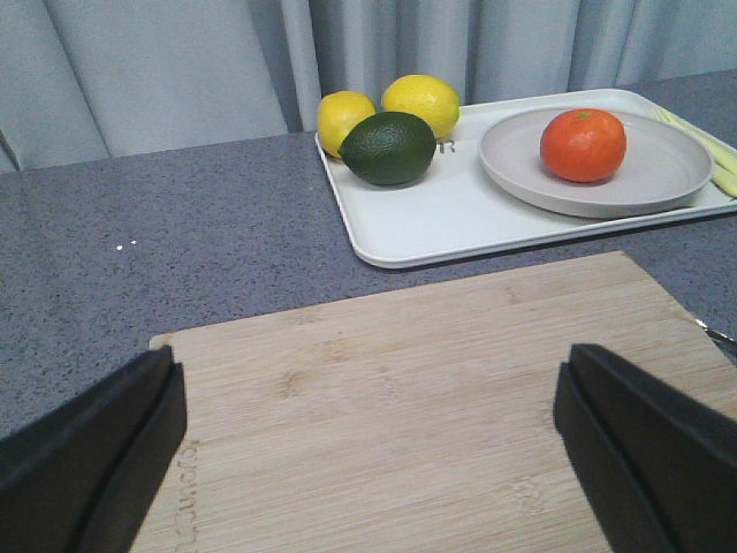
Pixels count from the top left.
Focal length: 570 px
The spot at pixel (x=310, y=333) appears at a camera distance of 14 in.
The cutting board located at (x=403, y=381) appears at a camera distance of 12 in.
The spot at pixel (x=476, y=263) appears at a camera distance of 16 in.
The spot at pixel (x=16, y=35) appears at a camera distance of 19 in.
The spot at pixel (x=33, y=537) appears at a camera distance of 3 in.
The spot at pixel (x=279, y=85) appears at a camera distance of 24 in.
